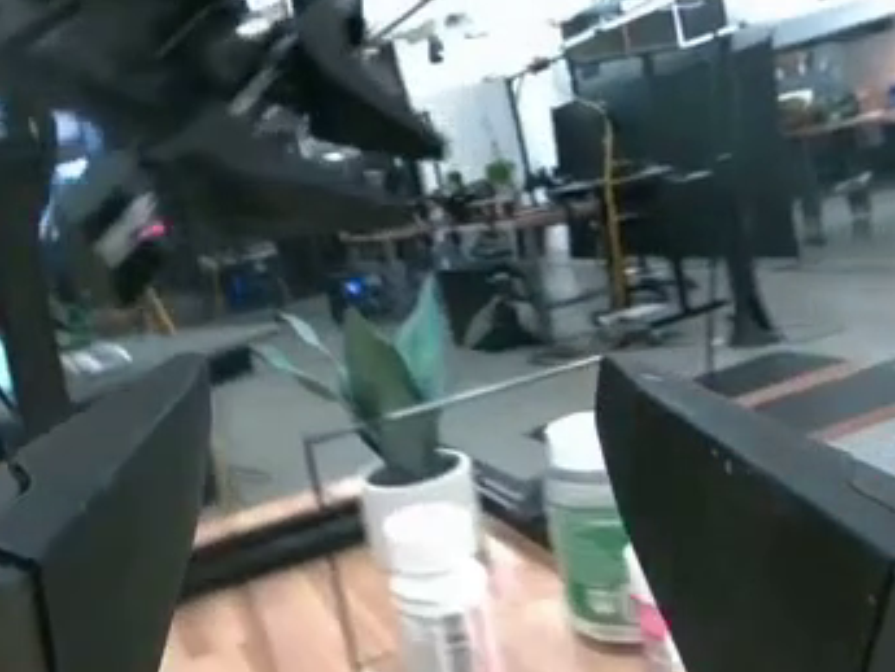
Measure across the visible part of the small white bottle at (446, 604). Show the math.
Physical size ≈ 4.5 cm
Edge pixels: (399, 612), (489, 598)
Size in the image = √((489 − 399)² + (612 − 598)²) = 91 px
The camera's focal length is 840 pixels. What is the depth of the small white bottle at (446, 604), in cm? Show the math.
Depth = focal length × physical size / size in the image = 840 × 4.5 / 91 = 41.5 cm
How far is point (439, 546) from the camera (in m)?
0.41
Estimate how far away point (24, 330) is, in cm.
63.0
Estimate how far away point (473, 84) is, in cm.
512.4
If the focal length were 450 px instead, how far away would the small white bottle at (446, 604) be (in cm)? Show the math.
Depth = focal length × physical size / size in the image = 450 × 4.5 / 91 = 22.3 cm
